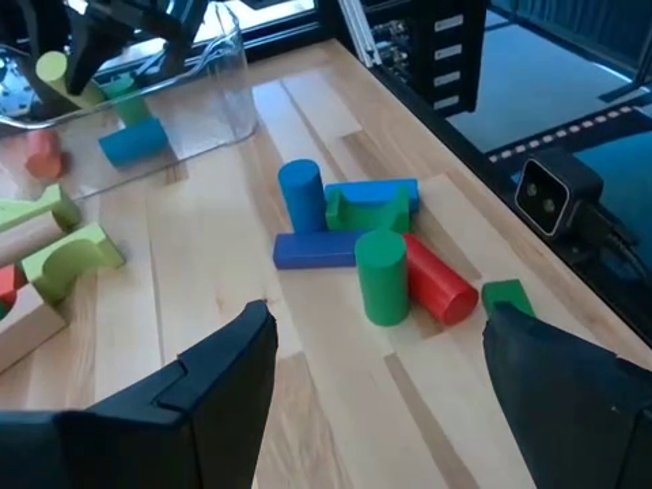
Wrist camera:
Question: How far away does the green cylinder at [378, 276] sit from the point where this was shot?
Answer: It's 9.7 in away.

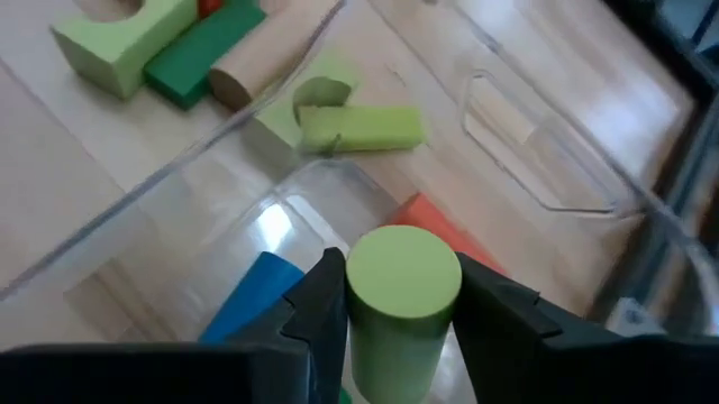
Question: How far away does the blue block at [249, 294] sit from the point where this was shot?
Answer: It's 5.9 in away.

